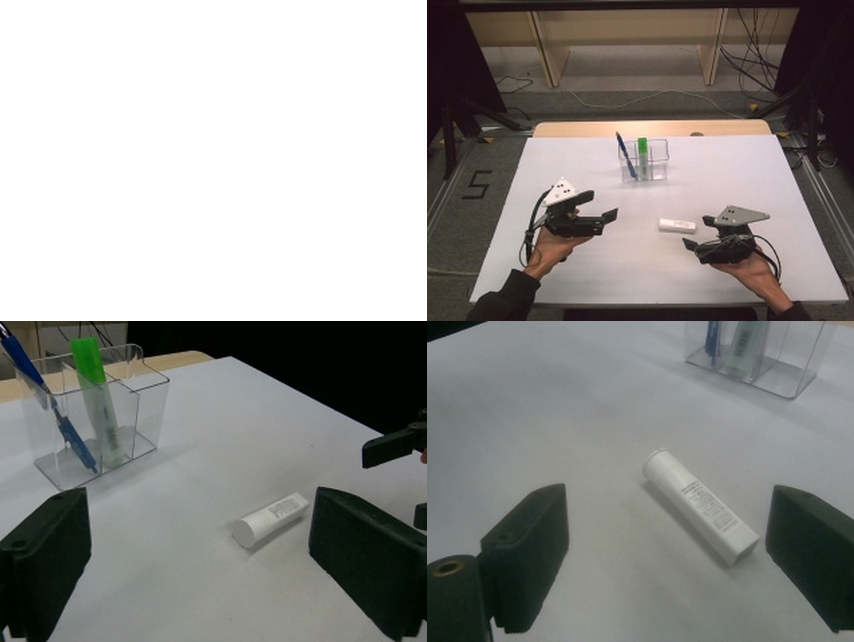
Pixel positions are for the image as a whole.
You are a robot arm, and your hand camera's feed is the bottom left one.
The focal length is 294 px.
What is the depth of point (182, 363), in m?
0.606
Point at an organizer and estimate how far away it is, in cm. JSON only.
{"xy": [151, 405], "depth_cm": 29.1}
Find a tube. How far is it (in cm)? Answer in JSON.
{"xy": [270, 518], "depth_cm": 26.6}
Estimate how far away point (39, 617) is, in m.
0.067
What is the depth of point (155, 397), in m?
0.288
